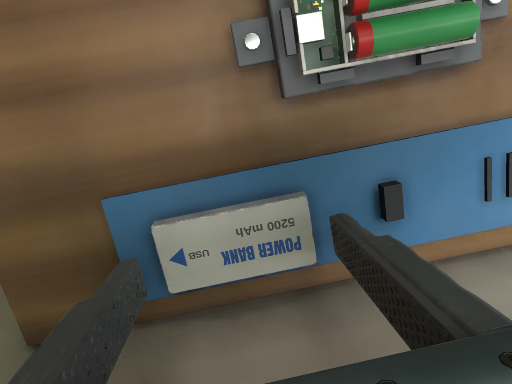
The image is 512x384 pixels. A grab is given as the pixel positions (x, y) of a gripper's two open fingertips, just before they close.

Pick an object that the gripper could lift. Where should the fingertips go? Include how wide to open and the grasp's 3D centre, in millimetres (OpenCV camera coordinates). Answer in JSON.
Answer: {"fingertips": [[362, 204], [414, 194]], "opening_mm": 35, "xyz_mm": [87, 5, 232]}

